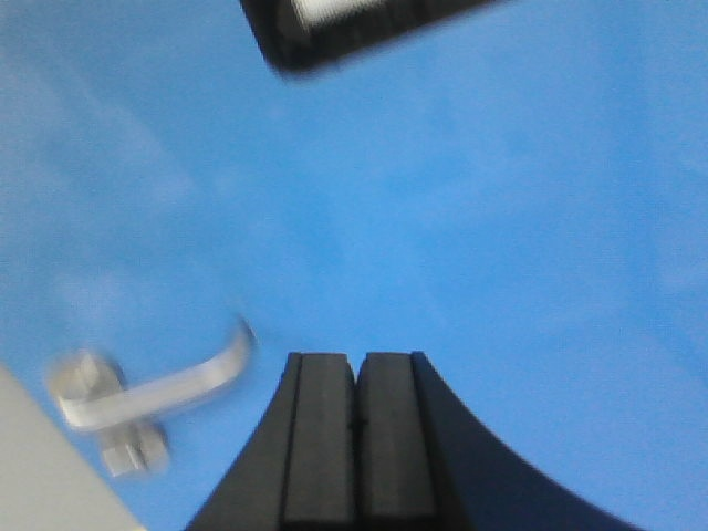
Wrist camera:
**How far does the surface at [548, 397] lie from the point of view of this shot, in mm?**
432

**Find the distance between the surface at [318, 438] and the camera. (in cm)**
8.6

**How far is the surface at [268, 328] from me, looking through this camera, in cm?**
39.4

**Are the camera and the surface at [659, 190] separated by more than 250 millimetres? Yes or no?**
Yes

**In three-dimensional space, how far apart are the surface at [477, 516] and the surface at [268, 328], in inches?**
13.4

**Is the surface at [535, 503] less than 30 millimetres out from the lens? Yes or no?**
No

